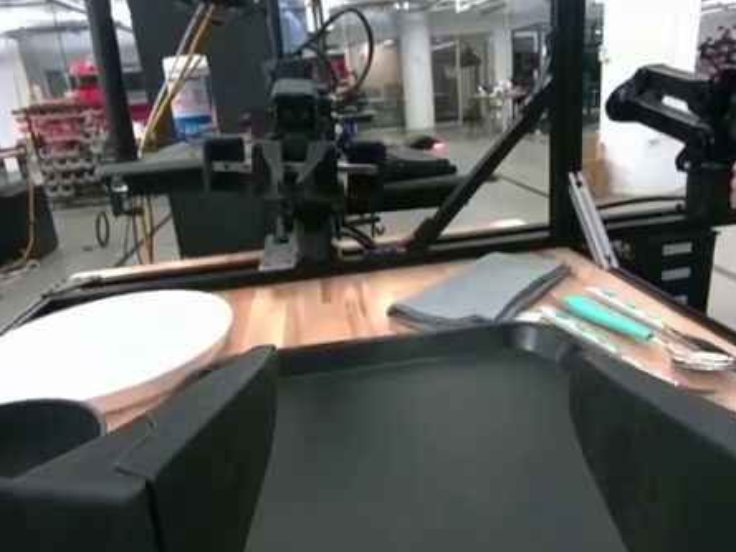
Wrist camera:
At what distance from the camera does point (667, 455) appear? Round it.

about 0.07 meters

please estimate depth for point (556, 536)
Round it.

about 0.29 meters

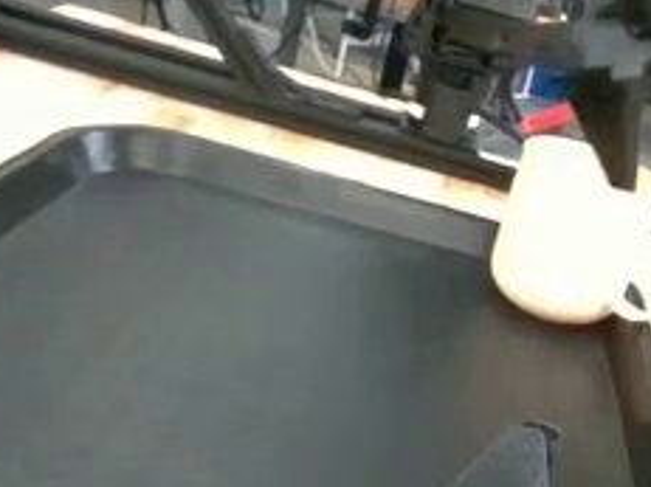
At what distance from the camera does point (412, 482) appear? Round it.

about 0.37 meters

please estimate depth for point (255, 119)
Round it.

about 0.76 meters

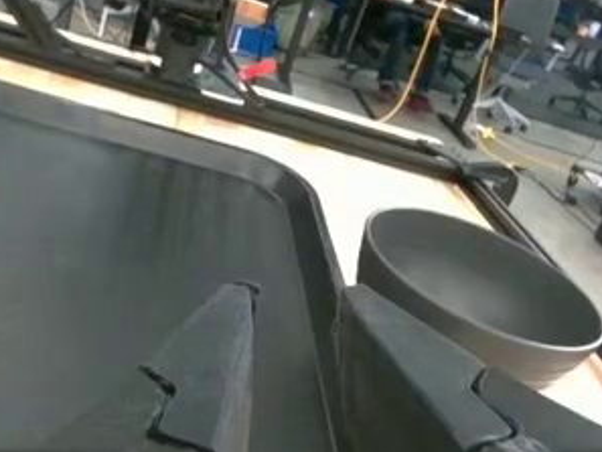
At what distance from the camera does point (153, 373) appear? Round it.

about 0.07 meters

please estimate depth for point (378, 15)
Round it.

about 4.03 meters

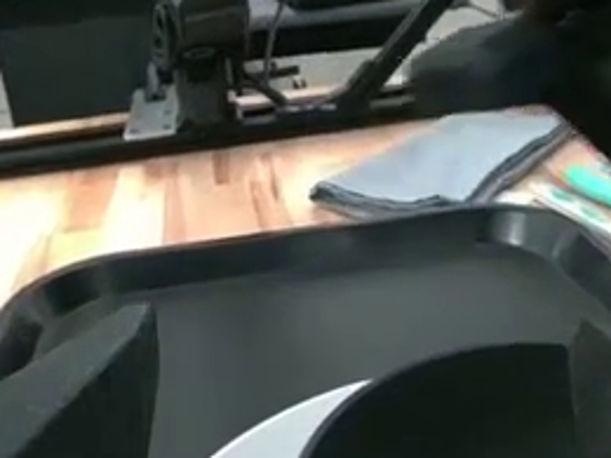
At what distance from the camera does point (320, 271) appear? Round it.

about 0.49 meters

please estimate depth for point (222, 259)
Round it.

about 0.50 meters

